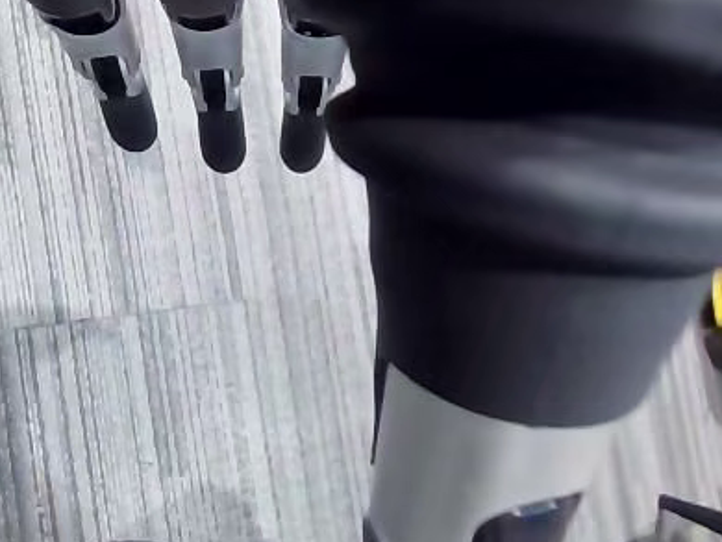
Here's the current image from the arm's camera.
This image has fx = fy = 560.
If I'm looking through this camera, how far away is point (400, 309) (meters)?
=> 0.070 meters
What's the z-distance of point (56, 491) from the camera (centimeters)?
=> 34.0 centimeters
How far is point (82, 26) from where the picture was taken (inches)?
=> 4.3 inches
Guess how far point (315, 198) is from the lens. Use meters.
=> 0.497 meters
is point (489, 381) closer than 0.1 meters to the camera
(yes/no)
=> yes
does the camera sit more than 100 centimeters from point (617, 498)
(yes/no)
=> no
